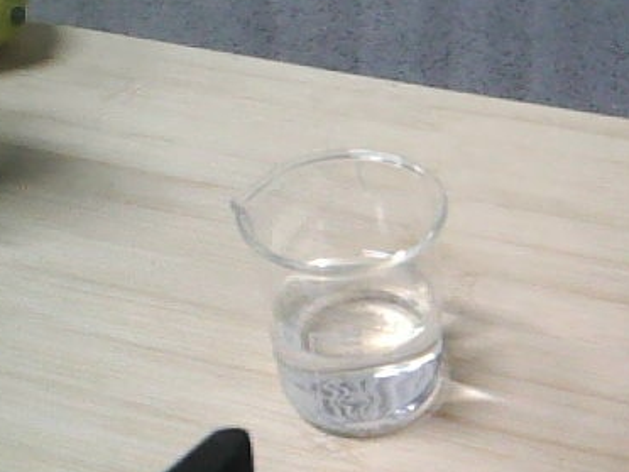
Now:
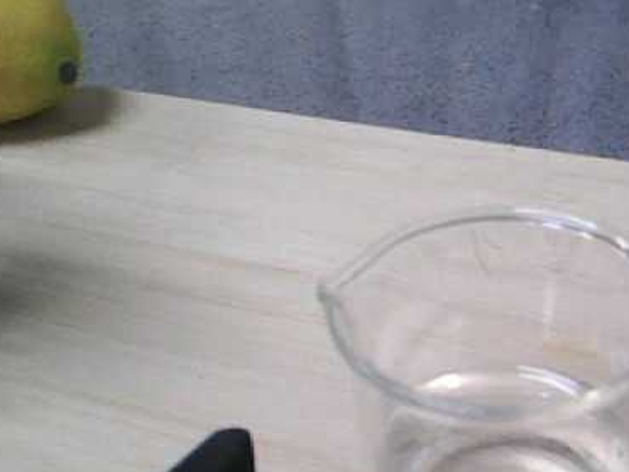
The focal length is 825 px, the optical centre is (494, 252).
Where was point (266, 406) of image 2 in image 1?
[201, 280]
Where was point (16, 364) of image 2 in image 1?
[12, 254]
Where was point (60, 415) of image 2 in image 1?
[51, 289]
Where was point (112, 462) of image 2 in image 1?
[94, 318]
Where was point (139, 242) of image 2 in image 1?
[93, 162]
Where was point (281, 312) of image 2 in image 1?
[209, 215]
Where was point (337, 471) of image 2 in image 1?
[253, 322]
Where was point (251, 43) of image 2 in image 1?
out of view
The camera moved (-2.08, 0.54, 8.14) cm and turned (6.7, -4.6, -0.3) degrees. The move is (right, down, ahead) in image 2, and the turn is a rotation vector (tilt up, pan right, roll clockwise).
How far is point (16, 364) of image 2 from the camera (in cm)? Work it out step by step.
Match in image 1: (12, 254)
Lens distortion: small
With the camera's turn undone = (12, 254) rotated by (-6.7, 4.6, 0.3) degrees = (94, 347)
Disparity in x = 94 − 16 = 78 px
Pixels from centre = 94 − 494 = -400 px
Depth = (focal length × move right − pixels from centre × move ahead) / disparity = (825 × (-2.08) − (-400) × 8.14) / 78 = (-1716 − (-3256)) / 78 = 1540 / 78 = 19.7 cm
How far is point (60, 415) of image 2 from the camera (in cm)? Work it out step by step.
Match in image 1: (51, 289)
Lens distortion: small
With the camera's turn undone = (51, 289) rotated by (-6.7, 4.6, 0.3) degrees = (128, 381)
Disparity in x = 128 − 60 = 68 px
Pixels from centre = 128 − 494 = -366 px
Depth = (focal length × move right − pixels from centre × move ahead) / disparity = (825 × (-2.08) − (-366) × 8.14) / 68 = (-1716 − (-2979.24)) / 68 = 1263.24 / 68 = 18.6 cm
